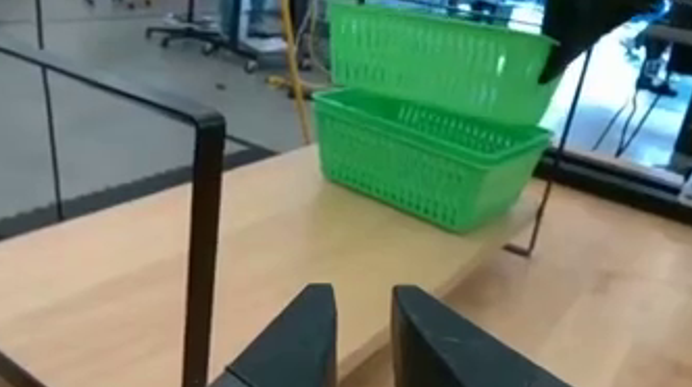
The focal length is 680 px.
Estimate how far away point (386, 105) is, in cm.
56.0
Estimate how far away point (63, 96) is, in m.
3.67
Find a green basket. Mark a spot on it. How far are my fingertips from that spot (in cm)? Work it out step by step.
Where the fingertips would meet: pixel (366, 315), depth ≈ 11.0 cm
Green basket: pixel (434, 161), depth ≈ 46.5 cm
Ahead = object depth - fingertip depth = 46.5 - 11.0 = 35.5 cm
Right of the fingertips ≈ 8.0 cm
Down from the fingertips ≈ -4.4 cm
Straight-line distance = sqrt(ahead^2 + right^2 + down^2) = sqrt(35.5^2 + 8.0^2 + (-4.4)^2) = 36.7 cm
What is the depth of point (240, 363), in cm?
7.6
